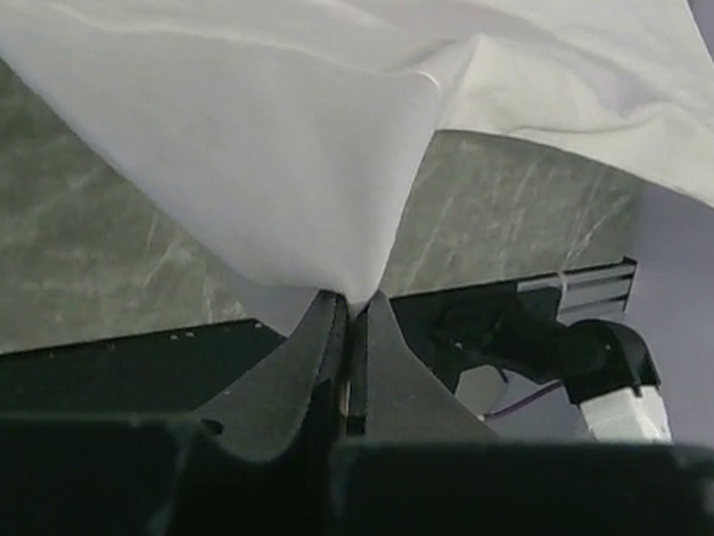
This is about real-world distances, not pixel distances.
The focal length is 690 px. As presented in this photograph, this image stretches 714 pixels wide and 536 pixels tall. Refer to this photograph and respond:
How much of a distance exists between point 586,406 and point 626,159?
218mm

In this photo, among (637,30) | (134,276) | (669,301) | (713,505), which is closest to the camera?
(713,505)

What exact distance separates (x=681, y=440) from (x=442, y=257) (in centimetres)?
47.0

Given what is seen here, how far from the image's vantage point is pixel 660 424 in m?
0.580

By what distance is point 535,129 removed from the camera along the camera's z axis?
1.666 ft

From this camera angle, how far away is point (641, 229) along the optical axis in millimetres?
865

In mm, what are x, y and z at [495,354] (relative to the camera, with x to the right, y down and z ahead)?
(133, 82, 662)

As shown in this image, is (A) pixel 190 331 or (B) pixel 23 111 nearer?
(B) pixel 23 111

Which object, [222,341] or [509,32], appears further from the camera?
[509,32]

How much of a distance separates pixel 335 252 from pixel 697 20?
2.686 feet

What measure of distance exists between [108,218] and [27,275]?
0.163 ft

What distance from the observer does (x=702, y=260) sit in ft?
2.686

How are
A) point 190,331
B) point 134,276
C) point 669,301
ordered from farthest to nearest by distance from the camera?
point 669,301 → point 190,331 → point 134,276

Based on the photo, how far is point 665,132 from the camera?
20.21 inches

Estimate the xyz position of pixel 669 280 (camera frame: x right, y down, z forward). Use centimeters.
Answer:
(39.3, 1.5, 85.1)

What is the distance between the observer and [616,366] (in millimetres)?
583

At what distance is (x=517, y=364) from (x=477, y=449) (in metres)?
0.636

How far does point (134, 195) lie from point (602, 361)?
16.07 inches

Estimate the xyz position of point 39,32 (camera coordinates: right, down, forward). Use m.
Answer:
(-0.133, -0.099, 0.286)

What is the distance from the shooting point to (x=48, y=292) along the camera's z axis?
37.6 centimetres

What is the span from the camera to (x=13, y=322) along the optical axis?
14.54 inches

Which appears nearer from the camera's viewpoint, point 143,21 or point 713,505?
point 713,505

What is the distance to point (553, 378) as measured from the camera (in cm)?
61.8
